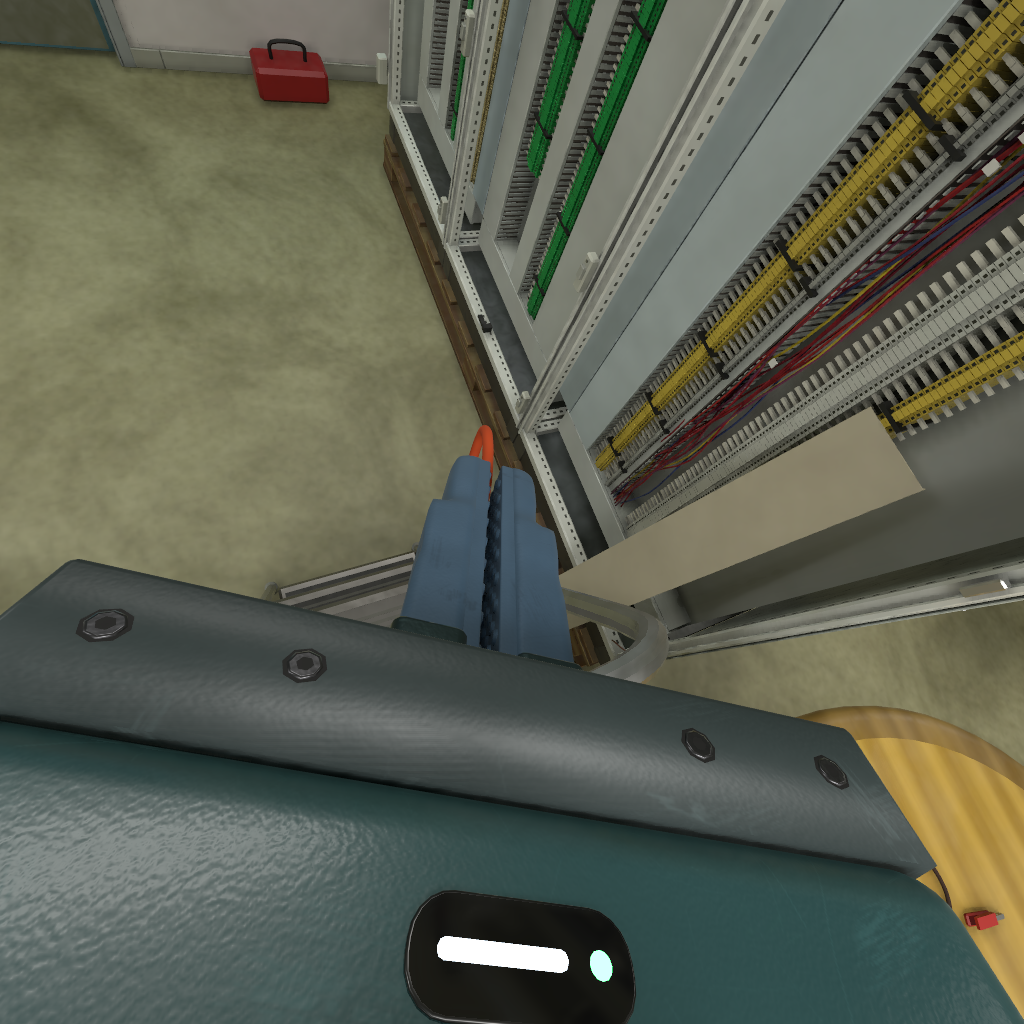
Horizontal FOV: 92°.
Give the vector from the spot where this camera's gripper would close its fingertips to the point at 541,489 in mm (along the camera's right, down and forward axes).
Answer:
(104, -67, 1456)

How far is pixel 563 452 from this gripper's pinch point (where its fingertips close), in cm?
151.3

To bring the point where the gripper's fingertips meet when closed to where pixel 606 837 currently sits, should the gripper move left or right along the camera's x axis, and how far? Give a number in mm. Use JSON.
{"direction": "right", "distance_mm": 17}

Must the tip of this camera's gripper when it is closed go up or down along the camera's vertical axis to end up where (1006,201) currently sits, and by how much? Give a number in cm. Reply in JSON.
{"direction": "up", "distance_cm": 34.6}

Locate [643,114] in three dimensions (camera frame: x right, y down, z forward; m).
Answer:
(0.260, -0.785, 0.974)

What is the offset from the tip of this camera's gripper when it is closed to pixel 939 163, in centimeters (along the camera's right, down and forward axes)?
(52.4, -41.4, 44.4)

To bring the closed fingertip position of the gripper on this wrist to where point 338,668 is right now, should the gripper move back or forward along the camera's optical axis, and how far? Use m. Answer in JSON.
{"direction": "back", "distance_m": 0.095}

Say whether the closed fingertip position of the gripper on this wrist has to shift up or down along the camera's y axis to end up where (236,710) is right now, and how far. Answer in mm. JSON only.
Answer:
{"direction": "down", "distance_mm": 27}

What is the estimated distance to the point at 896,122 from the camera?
0.63 metres

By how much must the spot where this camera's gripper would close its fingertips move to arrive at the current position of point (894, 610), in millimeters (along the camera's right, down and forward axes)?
(511, 136, 498)

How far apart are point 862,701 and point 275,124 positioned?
3426mm

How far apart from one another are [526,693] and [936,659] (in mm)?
2717

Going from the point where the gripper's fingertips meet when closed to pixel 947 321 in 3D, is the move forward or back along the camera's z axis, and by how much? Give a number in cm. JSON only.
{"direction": "forward", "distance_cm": 47.4}

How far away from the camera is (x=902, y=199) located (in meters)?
0.64

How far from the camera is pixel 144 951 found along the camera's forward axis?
3.3 cm

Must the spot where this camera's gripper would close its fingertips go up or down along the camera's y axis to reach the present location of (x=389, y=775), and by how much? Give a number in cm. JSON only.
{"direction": "down", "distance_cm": 3.3}

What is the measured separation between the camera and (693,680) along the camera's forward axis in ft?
5.71

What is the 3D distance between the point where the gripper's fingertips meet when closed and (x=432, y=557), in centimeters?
5.6

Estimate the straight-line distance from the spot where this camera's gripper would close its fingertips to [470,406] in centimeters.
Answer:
181.5

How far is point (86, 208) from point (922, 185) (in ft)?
8.15
